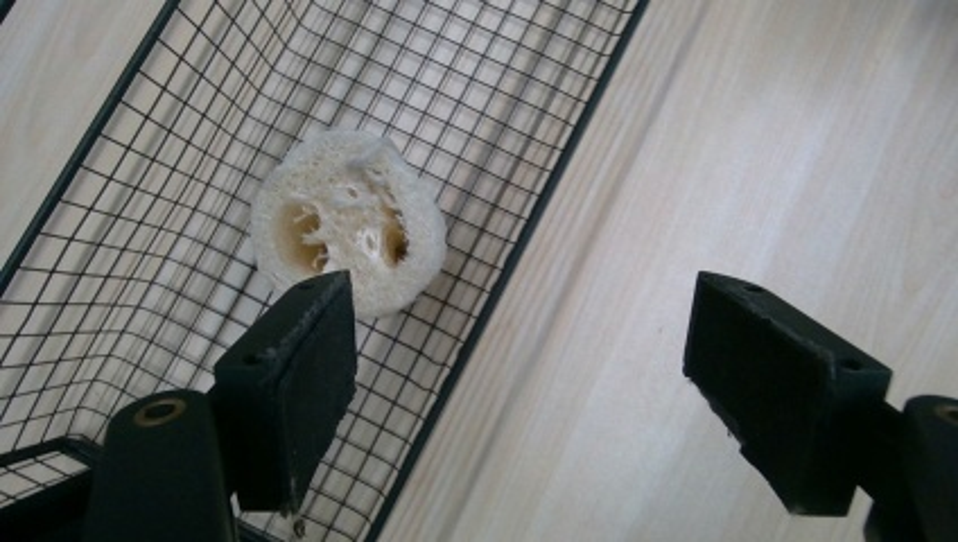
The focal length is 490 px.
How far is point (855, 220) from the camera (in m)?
0.238
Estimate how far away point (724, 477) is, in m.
0.227
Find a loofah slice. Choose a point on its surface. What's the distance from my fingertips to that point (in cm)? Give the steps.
Where the fingertips would meet: at (520, 303), depth ≈ 11.4 cm
Loofah slice: at (351, 222), depth ≈ 15.7 cm
Ahead = object depth - fingertip depth = 15.7 - 11.4 = 4.3 cm
Right of the fingertips ≈ -5.0 cm
Down from the fingertips ≈ -2.3 cm
Straight-line distance = √(ahead² + right² + down²) = √(4.3² + (-5.0)² + (-2.3)²) = 7.0 cm
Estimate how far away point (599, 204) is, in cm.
23.7
